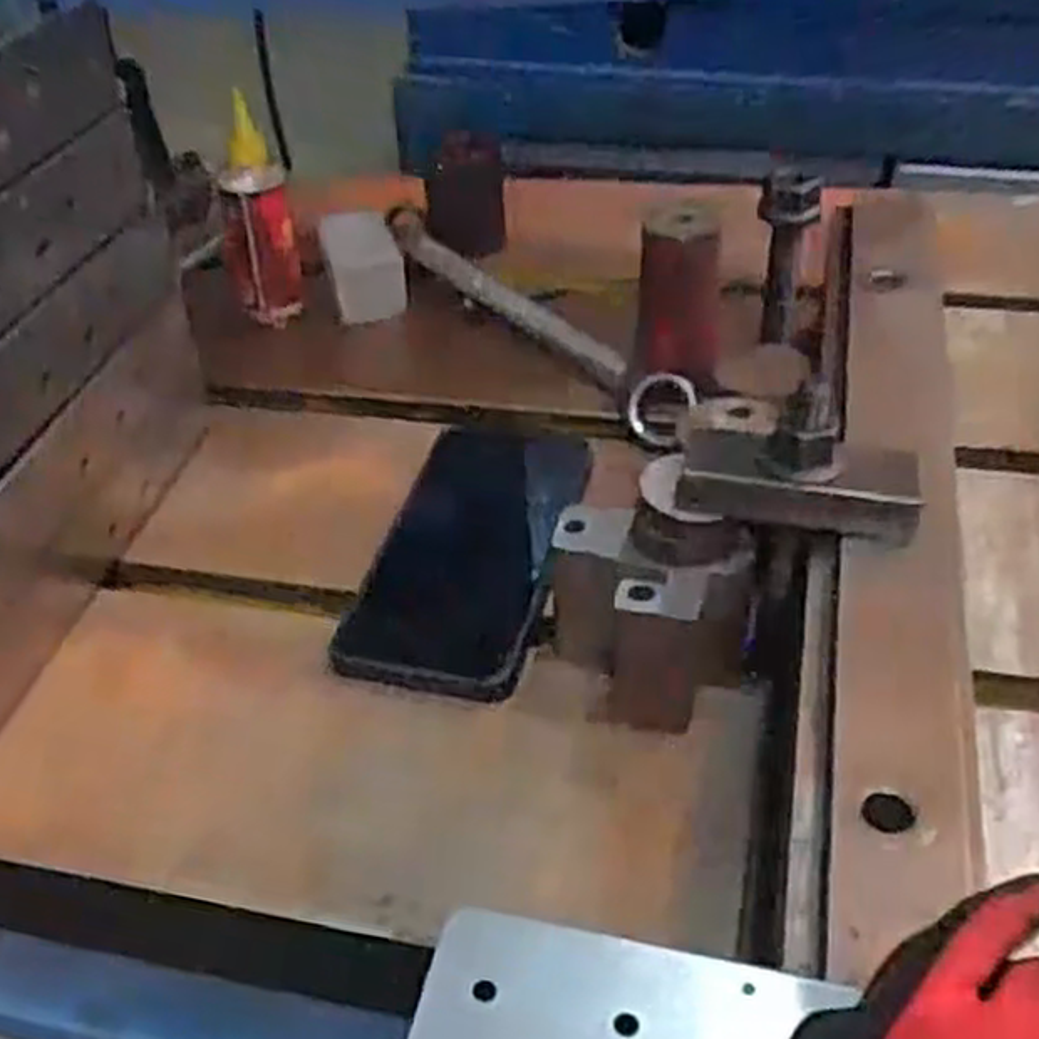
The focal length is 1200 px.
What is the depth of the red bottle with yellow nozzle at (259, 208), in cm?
69.4
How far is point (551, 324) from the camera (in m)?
0.677
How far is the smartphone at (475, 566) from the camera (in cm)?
53.6
